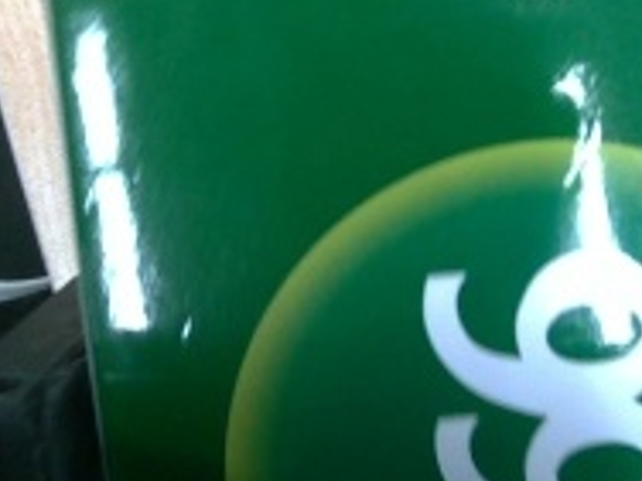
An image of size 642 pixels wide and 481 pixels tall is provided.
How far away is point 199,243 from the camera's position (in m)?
0.066

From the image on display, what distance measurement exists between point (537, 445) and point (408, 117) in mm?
31

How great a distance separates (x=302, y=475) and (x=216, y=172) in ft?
0.092

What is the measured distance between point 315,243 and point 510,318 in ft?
0.059

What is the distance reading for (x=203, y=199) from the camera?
0.065 metres

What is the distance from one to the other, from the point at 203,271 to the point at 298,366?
12 millimetres

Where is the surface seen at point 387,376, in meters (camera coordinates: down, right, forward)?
(0.012, 0.006, 0.065)

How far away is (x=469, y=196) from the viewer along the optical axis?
0.061m

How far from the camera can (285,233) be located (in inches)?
2.54

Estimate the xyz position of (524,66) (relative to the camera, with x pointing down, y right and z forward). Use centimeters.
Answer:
(-1.4, 1.7, 5.9)

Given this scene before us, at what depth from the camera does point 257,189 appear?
64mm

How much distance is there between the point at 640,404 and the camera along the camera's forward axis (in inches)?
2.43

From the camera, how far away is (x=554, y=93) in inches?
2.32

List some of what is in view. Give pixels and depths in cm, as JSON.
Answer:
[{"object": "green box", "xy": [531, 291], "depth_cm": 6.2}]

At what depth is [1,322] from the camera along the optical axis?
0.894 ft
